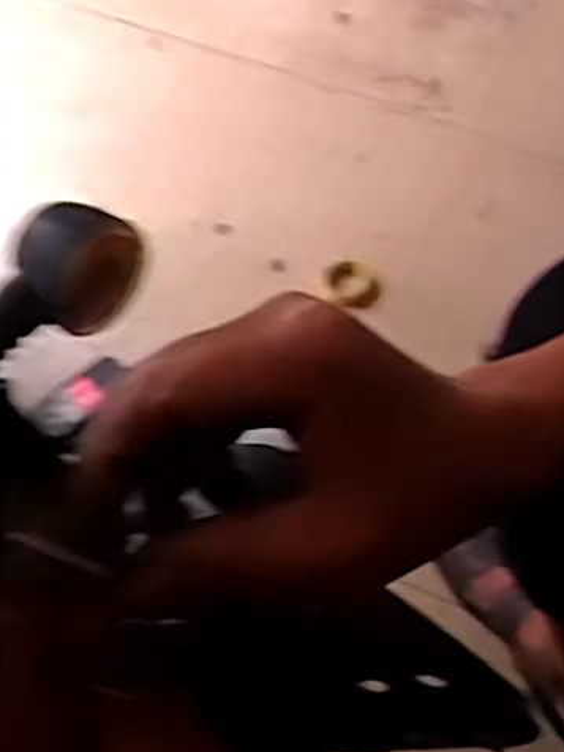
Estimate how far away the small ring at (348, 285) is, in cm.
108.6
